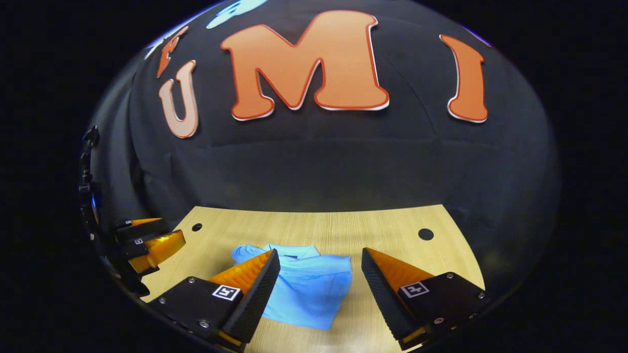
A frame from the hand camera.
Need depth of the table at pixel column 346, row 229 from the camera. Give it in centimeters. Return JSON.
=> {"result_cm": 43.5}
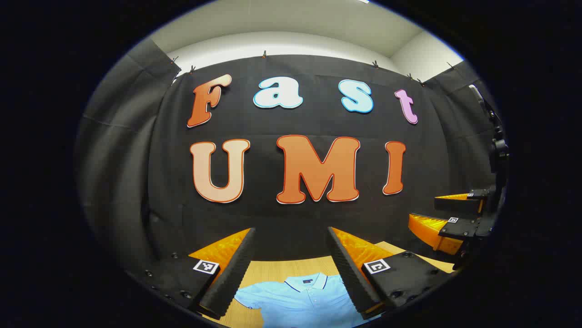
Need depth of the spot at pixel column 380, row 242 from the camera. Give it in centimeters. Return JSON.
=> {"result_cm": 66.2}
